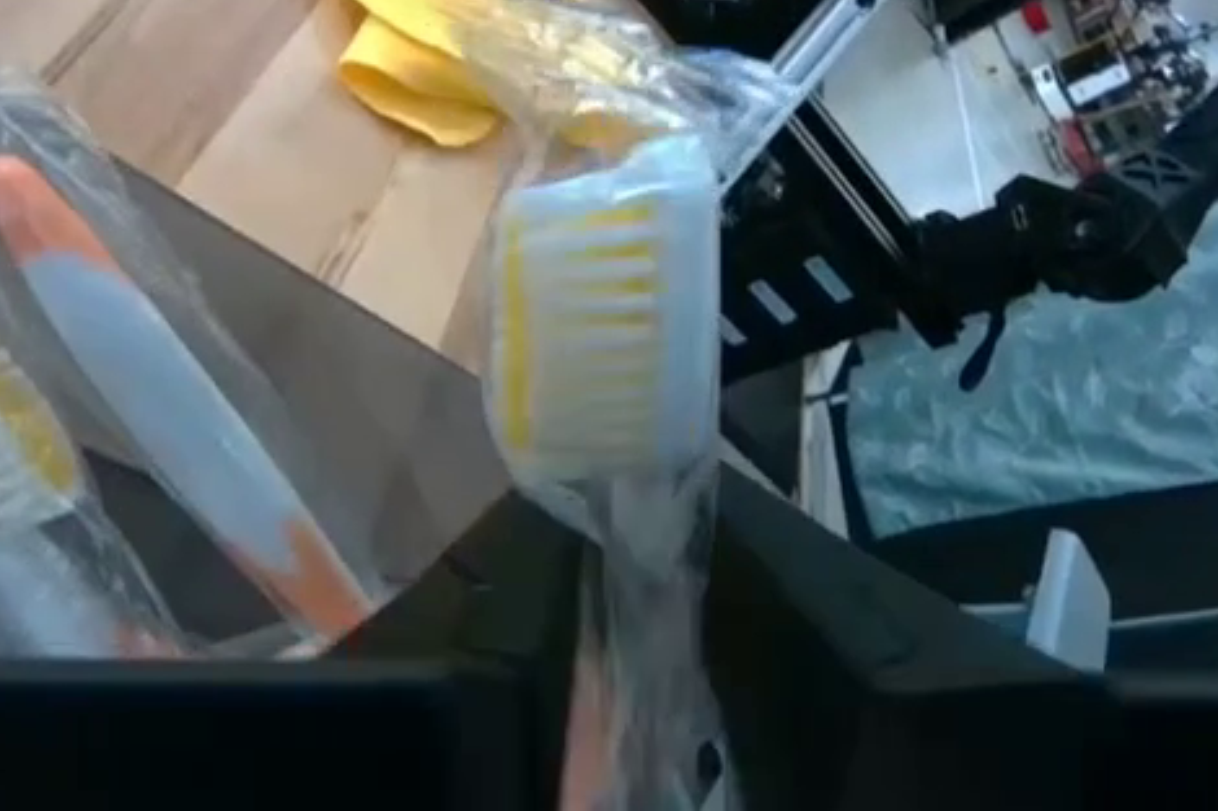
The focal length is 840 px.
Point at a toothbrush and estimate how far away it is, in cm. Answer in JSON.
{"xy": [229, 485], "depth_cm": 11.3}
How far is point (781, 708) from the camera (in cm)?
6.7
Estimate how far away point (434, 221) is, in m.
0.29
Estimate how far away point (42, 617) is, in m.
0.10
